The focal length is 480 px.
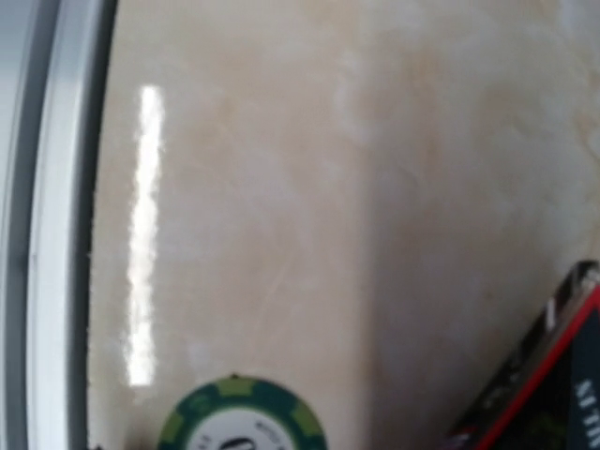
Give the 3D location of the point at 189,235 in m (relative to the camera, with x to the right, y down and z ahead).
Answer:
(-0.025, 0.002, 0.112)

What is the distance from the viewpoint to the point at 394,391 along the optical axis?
0.362 feet

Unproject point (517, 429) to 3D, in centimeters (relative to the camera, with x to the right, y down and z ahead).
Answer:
(5.2, 4.8, 10.1)

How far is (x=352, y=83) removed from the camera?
0.386ft

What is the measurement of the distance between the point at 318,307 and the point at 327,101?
0.166 feet

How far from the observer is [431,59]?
119mm

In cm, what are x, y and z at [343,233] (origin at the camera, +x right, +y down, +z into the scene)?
(1.1, 0.2, 11.4)

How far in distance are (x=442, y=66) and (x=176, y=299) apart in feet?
0.294

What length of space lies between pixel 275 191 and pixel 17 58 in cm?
8.0

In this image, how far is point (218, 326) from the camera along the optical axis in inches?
4.34

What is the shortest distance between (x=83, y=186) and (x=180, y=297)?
0.037m

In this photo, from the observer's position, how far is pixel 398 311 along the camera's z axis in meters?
0.112

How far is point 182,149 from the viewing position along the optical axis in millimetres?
114

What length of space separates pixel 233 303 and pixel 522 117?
8.9 cm

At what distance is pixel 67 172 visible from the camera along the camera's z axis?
11.3cm

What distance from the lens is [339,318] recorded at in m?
0.112

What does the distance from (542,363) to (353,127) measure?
73mm

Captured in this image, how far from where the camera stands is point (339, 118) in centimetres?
11.7
